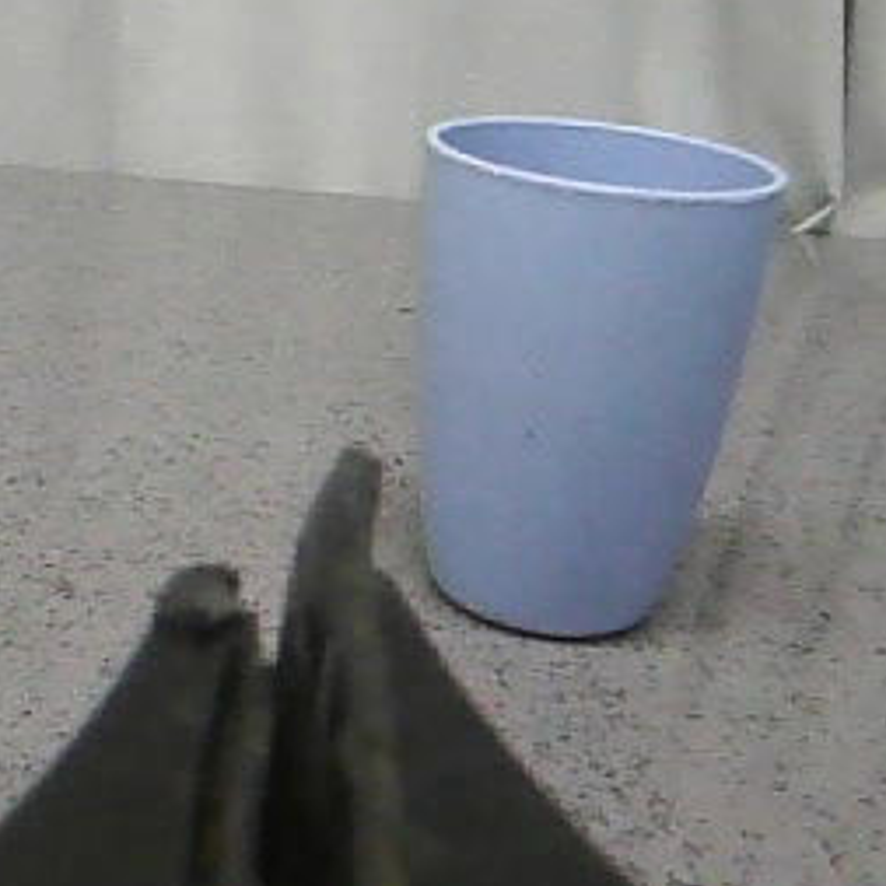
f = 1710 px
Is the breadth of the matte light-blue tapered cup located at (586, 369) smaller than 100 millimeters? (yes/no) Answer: Yes.
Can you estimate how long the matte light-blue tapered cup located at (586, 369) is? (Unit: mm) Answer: Best guess, 123 millimeters.
